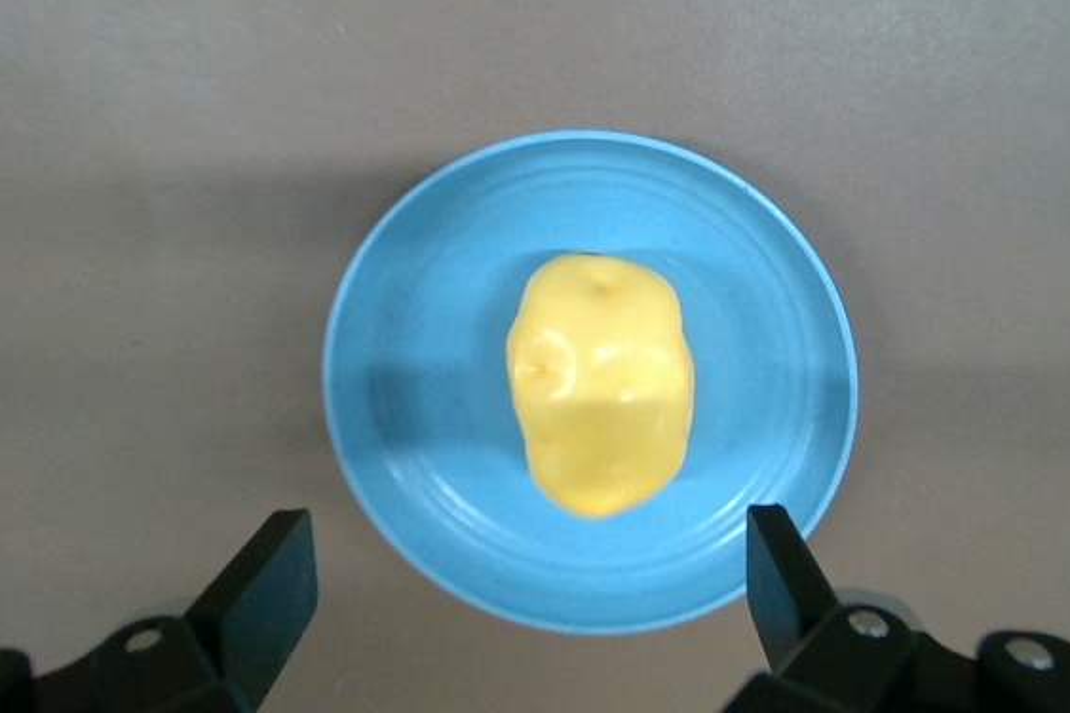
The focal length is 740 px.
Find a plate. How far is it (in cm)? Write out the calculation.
Pixel: (407, 352)
Opposite edges: (396, 547), (782, 215)
Apparent span = sqrt((782 - 396)**2 + (547 - 215)**2) = 509 px
Actual span ~ 19.8 cm
Distance from the camera = focal length * actual span / apparent span = 740 * 19.8 / 509 = 28.8 cm
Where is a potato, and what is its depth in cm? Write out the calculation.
Pixel: (599, 381)
Opposite edges: (572, 253), (633, 506)
Apparent span = sqrt((633 - 572)**2 + (506 - 253)**2) = 260 px
Actual span ~ 8.8 cm
Distance from the camera = focal length * actual span / apparent span = 740 * 8.8 / 260 = 25.0 cm
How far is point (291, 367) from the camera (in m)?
0.306
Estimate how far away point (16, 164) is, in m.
0.299
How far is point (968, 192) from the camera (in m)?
0.268
